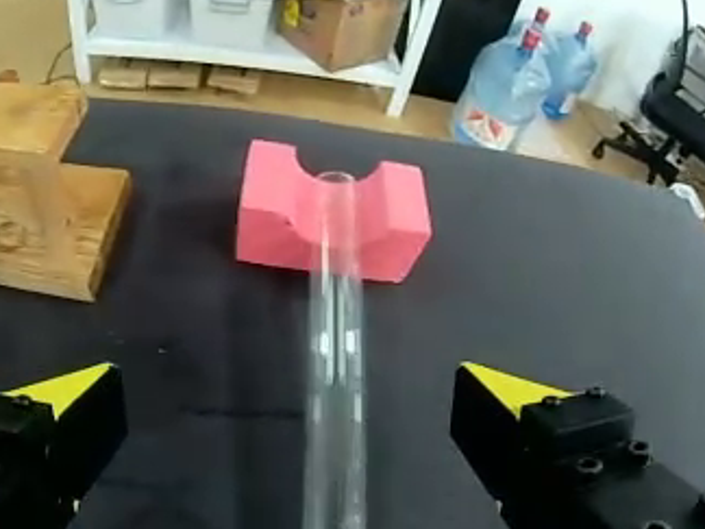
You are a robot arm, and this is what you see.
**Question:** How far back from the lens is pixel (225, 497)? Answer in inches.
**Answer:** Approximately 5.7 inches.

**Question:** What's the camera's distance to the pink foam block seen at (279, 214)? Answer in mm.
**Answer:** Approximately 182 millimetres.

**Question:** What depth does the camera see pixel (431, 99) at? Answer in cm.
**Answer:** Approximately 172.0 centimetres.

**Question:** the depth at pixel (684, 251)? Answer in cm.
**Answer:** Approximately 31.5 centimetres.

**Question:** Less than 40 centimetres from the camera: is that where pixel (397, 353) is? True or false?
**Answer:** True.

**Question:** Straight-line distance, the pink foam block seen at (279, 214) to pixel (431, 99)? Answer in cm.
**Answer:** Approximately 169.6 centimetres.

